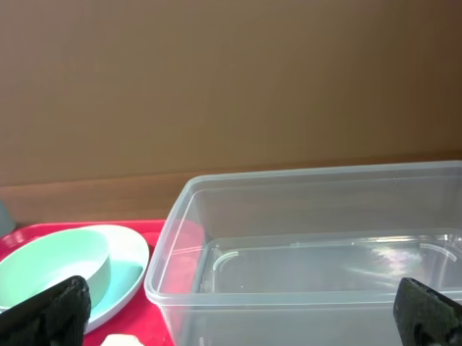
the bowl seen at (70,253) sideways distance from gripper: 207 millimeters left
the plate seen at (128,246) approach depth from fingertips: 248 millimeters
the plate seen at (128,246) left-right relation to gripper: left
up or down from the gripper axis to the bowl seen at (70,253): down
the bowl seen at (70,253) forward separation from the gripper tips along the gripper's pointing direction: 231 millimeters
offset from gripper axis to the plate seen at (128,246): 142 millimeters left, then 172 millimeters down
